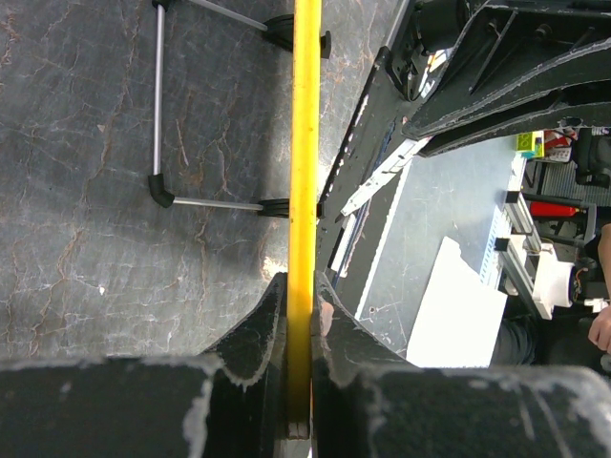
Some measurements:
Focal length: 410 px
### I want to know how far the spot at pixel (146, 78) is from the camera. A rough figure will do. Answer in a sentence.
Relative to the camera, the spot at pixel (146, 78) sits at a depth of 285 mm.

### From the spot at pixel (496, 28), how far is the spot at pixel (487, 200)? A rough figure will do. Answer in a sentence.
The distance separating the spot at pixel (496, 28) and the spot at pixel (487, 200) is roughly 623 mm.

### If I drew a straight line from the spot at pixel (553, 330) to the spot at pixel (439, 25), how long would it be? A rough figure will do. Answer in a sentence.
The Euclidean distance from the spot at pixel (553, 330) to the spot at pixel (439, 25) measures 971 mm.

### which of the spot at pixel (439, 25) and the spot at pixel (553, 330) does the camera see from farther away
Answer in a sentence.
Of the pair the spot at pixel (439, 25) and the spot at pixel (553, 330), the one farther out is the spot at pixel (553, 330).

